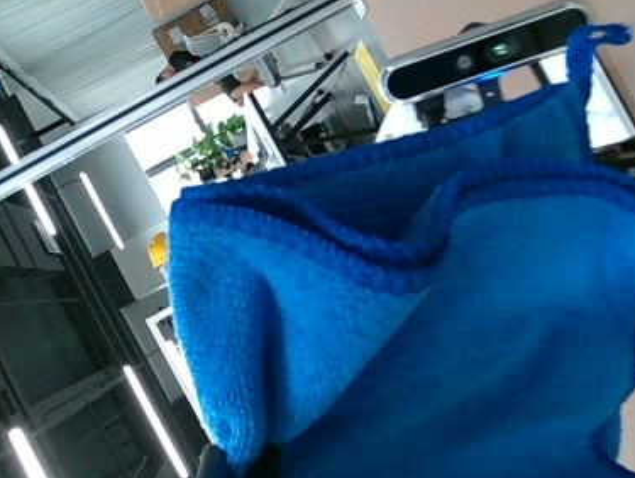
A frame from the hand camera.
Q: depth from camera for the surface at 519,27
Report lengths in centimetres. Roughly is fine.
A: 37cm
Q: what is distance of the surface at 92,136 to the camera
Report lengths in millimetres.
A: 1353mm
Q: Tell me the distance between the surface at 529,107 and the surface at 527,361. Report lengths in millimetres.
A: 74mm
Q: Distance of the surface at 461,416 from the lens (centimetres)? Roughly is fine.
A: 17cm
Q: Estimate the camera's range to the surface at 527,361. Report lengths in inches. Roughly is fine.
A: 7in
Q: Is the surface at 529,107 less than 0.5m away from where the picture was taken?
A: Yes
